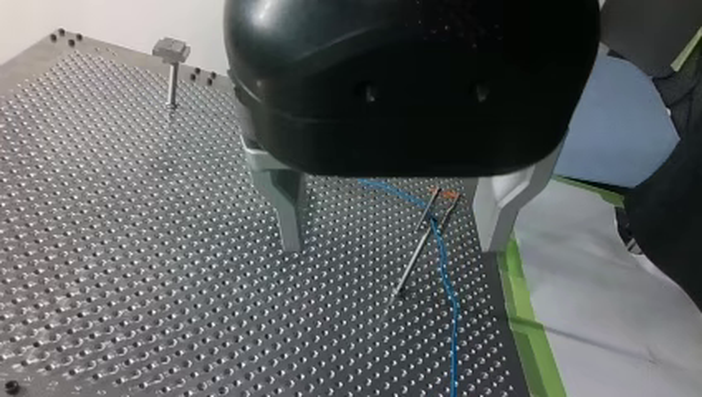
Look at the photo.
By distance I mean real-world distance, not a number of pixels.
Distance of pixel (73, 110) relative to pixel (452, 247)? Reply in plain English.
23.2 inches or so.
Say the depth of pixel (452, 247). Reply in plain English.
Depth: 29.4 inches.
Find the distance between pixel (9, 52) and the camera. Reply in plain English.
33.6 inches from the camera.
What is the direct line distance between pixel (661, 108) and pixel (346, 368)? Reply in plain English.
Best guess: 45.0 inches.
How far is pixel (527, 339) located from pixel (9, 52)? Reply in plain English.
Around 37.1 inches, point to point.
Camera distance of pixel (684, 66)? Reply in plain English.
About 49.2 inches.
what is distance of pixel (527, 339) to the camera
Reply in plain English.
25.4 inches, roughly.
